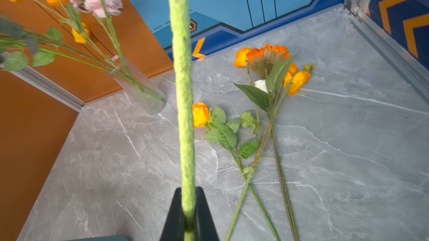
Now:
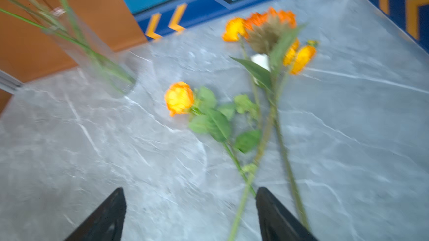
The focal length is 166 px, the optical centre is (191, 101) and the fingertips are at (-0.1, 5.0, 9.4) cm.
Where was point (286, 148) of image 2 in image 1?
[280, 156]
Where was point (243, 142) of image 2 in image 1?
[244, 150]
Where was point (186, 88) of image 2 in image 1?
[203, 107]
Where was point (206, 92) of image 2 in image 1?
[218, 110]
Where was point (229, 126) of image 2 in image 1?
[235, 137]
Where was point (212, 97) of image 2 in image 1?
[223, 115]
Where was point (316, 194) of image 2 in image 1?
[302, 193]
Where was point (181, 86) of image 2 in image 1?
[199, 106]
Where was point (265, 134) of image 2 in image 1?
[263, 144]
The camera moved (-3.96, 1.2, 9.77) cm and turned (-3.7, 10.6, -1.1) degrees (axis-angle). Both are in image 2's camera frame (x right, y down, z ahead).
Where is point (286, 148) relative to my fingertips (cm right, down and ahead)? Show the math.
Same point in image 1: (280, 156)
Lens distortion: small
Without the rotation = (280, 156) rotated by (3.7, -10.6, 1.1) degrees = (242, 142)
Parallax in x = 242 − 286 = -44 px
Pixels from centre = 242 − 191 = 51 px
Depth = (focal length × move right − pixels from centre × move ahead) ÷ parallax = (166 × (-3.96) − 51 × 9.77) ÷ (-44) = (-657.36 − 498.27) ÷ (-44) = -1155.63 ÷ (-44) = 26.3 cm
Right of the camera ≈ 15.1 cm
Down from the camera ≈ 7.1 cm
Offset = (right, down, depth) − fingertips = (15.1, 7.1, 26.3) − (-0.1, 5.0, 9.4) = (15.2, 2.1, 16.9) cm
If I closed now, would that point be between the fingertips? no
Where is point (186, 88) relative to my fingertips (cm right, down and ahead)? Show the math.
Same point in image 1: (203, 107)
Lens distortion: small
Without the rotation = (203, 107) rotated by (3.7, -10.6, 1.1) degrees = (172, 96)
Parallax in x = 172 − 186 = -14 px
Pixels from centre = 172 − 191 = -19 px
Depth = (focal length × move right − pixels from centre × move ahead) ÷ parallax = (166 × (-3.96) − (-19) × 9.77) ÷ (-14) = (-657.36 − (-185.63)) ÷ (-14) = -471.73 ÷ (-14) = 33.7 cm
Right of the camera ≈ -0.9 cm
Down from the camera ≈ -2.5 cm
Offset = (right, down, depth) − fingertips = (-0.9, -2.5, 33.7) − (-0.1, 5.0, 9.4) = (-0.8, -7.5, 24.3) cm
If I closed now, would that point be between the fingertips? no
